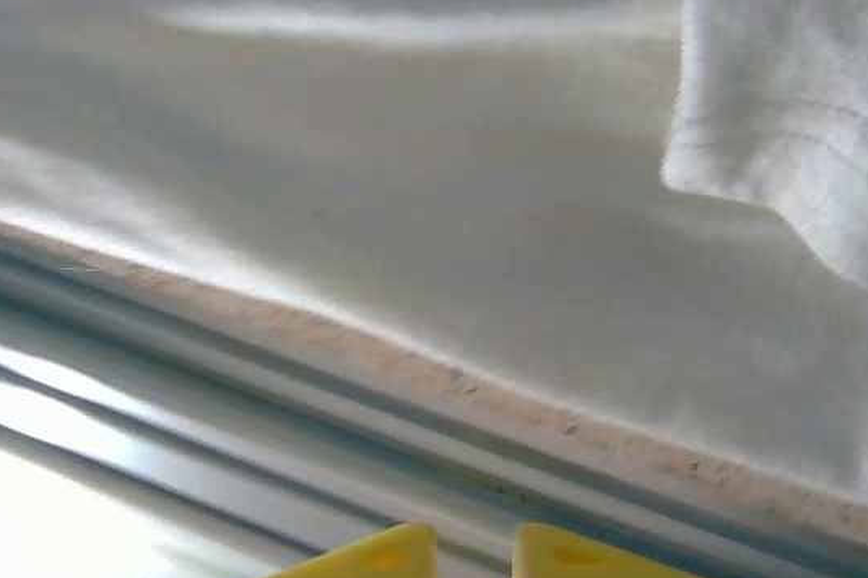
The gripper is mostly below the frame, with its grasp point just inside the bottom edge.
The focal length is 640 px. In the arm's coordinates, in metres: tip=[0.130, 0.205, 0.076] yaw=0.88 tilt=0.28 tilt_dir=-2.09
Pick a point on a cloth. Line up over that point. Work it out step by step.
Cloth: at (392, 129)
Going straight down, the gripper lands at: (548, 338)
Error right in the image ~ -0.035 m
Error up in the image ~ 0.047 m
Image right, in the arm's axes = (cos(yaw), sin(yaw)) = (cos(0.88), sin(0.88)) = (0.637, 0.771)
Image up, in the arm's axes = (-sin(yaw), cos(yaw)) = (-0.771, 0.637)
Move = error right * image right + error up * image up = -0.035 * (0.637, 0.771) + 0.047 * (-0.771, 0.637) = (-0.059, 0.003) m
New position = tip + move = (0.130, 0.205) + (-0.059, 0.003) = (0.071, 0.208) m
Length of the move = sqrt((-0.059)**2 + 0.003**2) = 0.059 m
Lined up before moving (within 0.02 m)? 0.059 >= 0.02, so no
